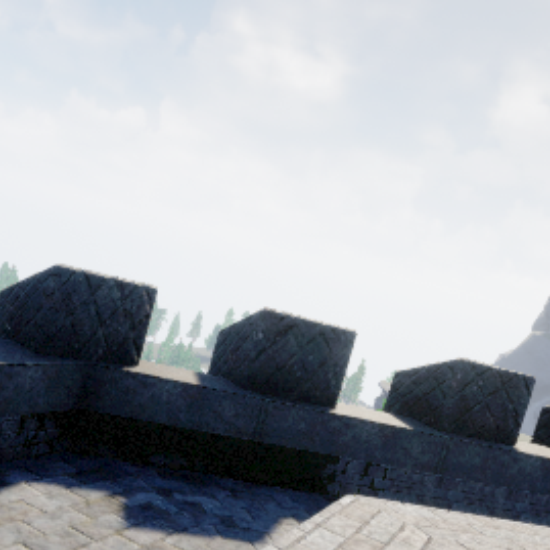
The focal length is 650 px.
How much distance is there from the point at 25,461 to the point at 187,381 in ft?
6.70

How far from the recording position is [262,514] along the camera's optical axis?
6805 millimetres

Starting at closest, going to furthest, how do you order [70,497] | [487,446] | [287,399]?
[70,497] → [287,399] → [487,446]

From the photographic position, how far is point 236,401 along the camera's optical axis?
7671mm

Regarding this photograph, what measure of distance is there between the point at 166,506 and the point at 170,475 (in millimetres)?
1034

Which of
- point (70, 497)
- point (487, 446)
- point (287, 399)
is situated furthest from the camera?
point (487, 446)

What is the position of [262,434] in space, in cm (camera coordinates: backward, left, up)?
(-784, 18, -197)

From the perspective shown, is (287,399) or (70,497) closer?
(70,497)

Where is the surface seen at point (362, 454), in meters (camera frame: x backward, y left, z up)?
(-8.38, -1.09, -2.35)

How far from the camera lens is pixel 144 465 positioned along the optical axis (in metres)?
7.30

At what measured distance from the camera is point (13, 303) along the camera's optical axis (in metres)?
7.14

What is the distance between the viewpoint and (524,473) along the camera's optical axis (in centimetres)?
938

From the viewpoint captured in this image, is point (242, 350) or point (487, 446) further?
point (487, 446)

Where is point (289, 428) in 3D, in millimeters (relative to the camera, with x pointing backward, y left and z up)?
(-7956, -146, -1919)

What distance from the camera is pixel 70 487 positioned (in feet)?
19.7

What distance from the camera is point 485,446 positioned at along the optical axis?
29.8 ft

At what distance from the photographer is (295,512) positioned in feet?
23.5

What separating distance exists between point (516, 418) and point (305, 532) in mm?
6754

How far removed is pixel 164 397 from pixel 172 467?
0.86 metres

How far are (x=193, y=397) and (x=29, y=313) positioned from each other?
2.08 meters

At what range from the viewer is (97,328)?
7.08 meters

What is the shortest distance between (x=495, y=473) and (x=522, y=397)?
1175 millimetres

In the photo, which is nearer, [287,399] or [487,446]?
[287,399]
